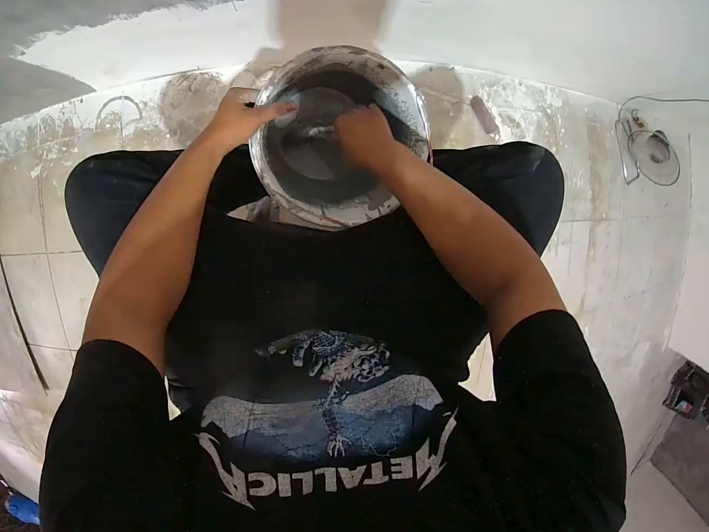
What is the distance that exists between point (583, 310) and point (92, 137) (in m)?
2.009

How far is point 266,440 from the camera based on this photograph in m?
0.245

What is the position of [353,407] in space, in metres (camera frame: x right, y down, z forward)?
(0.002, 0.126, 0.282)

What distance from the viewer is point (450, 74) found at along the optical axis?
918mm

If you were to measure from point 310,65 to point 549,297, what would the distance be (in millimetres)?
469

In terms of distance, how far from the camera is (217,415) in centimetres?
24.6

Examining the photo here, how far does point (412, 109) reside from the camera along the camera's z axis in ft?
1.667

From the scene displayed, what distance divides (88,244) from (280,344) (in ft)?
1.052

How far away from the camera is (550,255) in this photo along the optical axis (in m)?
1.142

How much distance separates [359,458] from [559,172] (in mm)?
481

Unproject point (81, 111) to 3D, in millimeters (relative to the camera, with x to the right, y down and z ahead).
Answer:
(-878, -501, 738)

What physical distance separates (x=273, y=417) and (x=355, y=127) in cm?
39.6

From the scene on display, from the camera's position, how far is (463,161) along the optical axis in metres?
0.482

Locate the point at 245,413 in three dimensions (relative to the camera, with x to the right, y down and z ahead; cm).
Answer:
(-9.1, 13.3, 26.5)

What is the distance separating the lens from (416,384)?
0.283 m

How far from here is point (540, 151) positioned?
16.81 inches

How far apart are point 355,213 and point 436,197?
7.19 inches

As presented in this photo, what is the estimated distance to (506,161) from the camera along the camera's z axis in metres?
0.432
